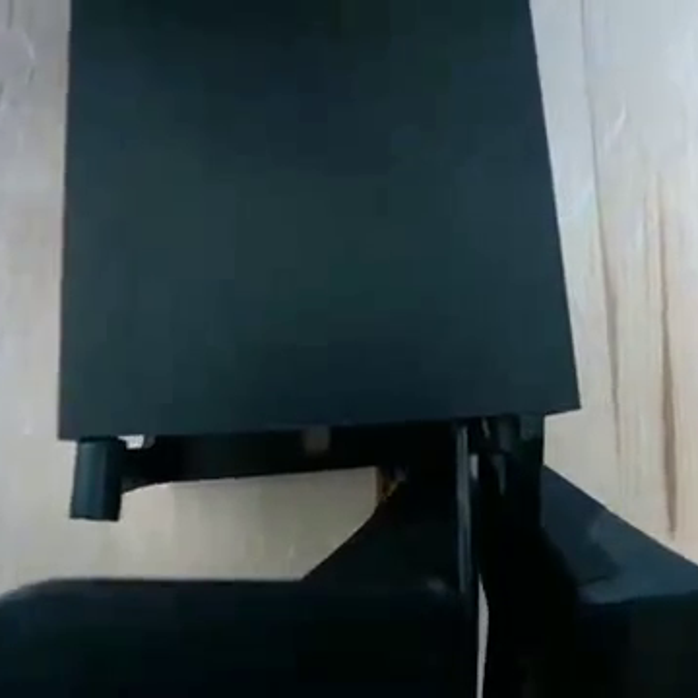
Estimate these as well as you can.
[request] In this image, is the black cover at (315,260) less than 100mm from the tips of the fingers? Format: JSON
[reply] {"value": true}
